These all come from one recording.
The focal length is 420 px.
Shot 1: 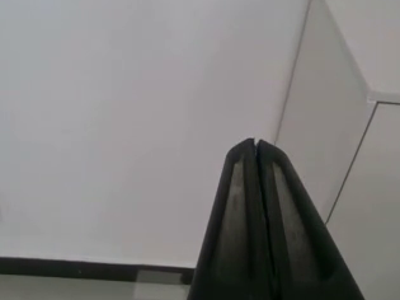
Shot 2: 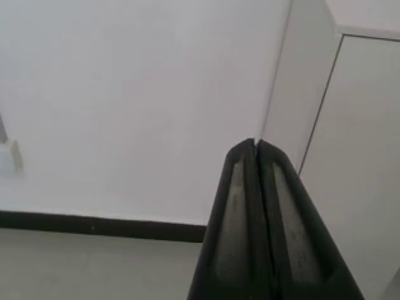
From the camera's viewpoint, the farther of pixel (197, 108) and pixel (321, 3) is pixel (197, 108).
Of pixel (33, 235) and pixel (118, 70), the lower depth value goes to pixel (118, 70).
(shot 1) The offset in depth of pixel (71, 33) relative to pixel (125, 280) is -0.418 metres.
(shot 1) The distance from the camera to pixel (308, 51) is 0.564 metres.
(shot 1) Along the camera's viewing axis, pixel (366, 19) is 0.462 metres out.
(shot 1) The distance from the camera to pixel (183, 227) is 0.912 metres.
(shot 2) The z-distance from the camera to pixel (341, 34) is 0.452 metres.
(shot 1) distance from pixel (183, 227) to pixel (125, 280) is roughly 0.259 metres
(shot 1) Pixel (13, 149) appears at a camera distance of 0.780 metres.
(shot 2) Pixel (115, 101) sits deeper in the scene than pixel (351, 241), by 0.174 metres.
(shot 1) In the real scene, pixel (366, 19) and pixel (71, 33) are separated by 0.408 metres, point to point.
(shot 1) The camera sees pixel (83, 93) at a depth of 0.697 metres.
